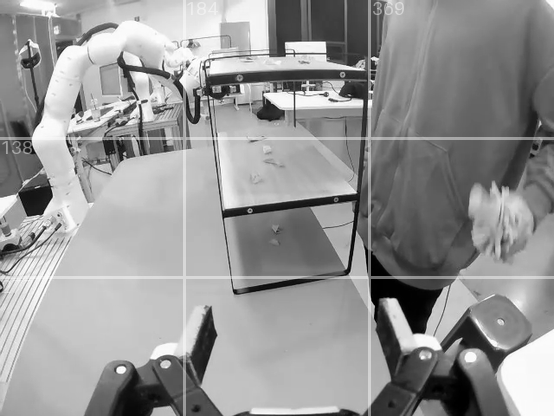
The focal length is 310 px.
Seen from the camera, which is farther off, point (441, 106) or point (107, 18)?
Point (107, 18)
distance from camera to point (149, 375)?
Approx. 92 mm
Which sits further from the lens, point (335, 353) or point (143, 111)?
Point (143, 111)
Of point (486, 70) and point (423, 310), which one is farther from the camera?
Point (423, 310)
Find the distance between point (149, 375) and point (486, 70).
Approx. 566 mm
